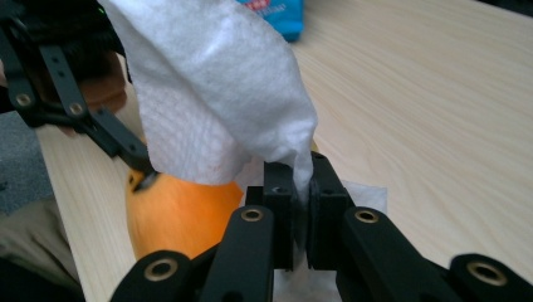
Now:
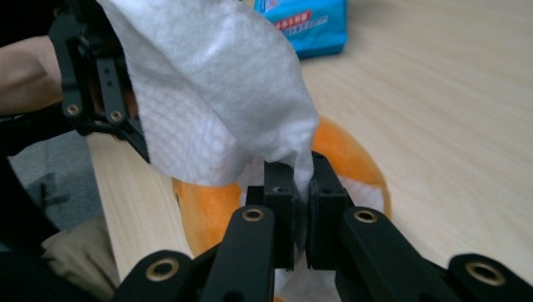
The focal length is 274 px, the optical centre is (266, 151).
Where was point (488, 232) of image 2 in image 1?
[411, 198]
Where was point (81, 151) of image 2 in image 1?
[20, 136]
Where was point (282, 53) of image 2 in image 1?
moved
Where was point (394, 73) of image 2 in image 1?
[343, 62]
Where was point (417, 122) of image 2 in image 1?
[361, 107]
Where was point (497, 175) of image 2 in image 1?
[421, 152]
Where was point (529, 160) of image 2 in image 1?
[446, 140]
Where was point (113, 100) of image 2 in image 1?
moved
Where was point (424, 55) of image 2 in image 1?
[370, 48]
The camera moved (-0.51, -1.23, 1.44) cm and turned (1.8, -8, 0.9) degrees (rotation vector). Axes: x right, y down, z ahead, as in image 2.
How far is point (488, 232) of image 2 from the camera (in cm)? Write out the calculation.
Match in image 1: (411, 198)
Lens distortion: small
With the camera's turn undone = (411, 198) rotated by (-1.8, 8, -0.9) degrees = (466, 209)
Disparity in y = 209 - 232 = -23 px
Pixels from centre = 209 - 151 = 58 px
Depth = (focal length * move down - pixels from centre * move ahead) / disparity = (274 * (-1.23) - 58 * 1.44) / (-23) = (-337.02 - 83.52) / (-23) = -420.54 / (-23) = 18.3 cm
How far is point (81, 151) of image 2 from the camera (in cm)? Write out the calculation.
Match in image 1: (20, 136)
Lens distortion: small
With the camera's turn undone = (20, 136) rotated by (-1.8, 8, -0.9) degrees = (82, 149)
Disparity in y = 149 - 151 = -2 px, too small to triangulate
Depth: about 134.6 cm
